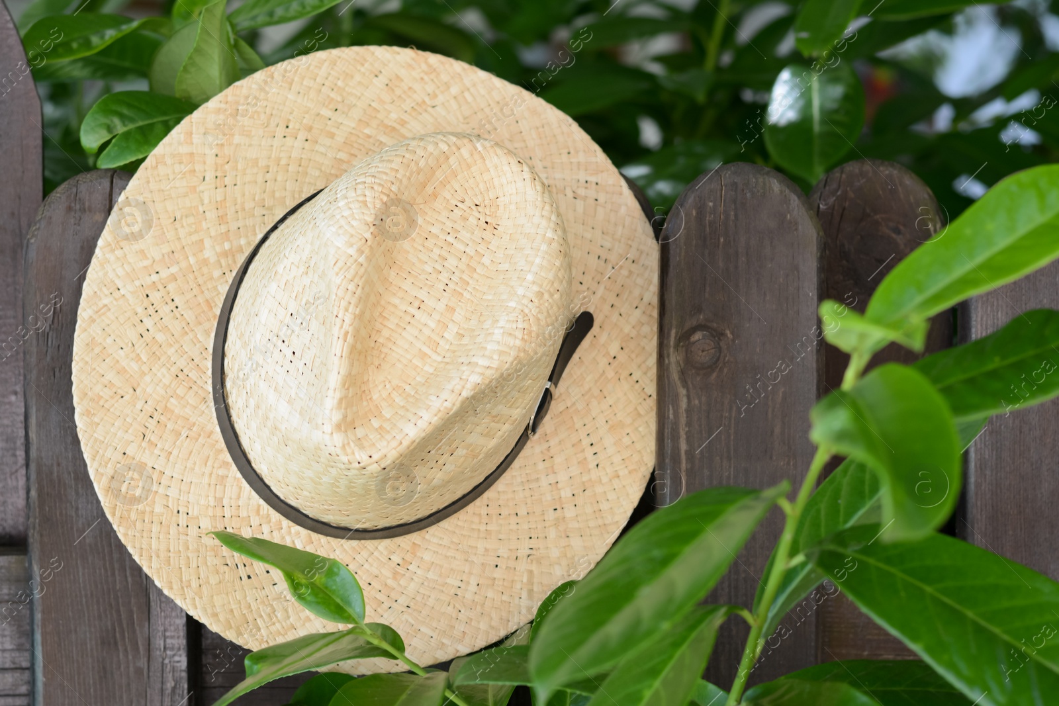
### How wide does the straw hat measure?
36.4 cm.

### Set the gripper width for the hat crown: how wide is it?
17.7 cm.

### how far is the straw hat at (370, 347) from the hat crown at (400, 330) in real life
2.0 cm.

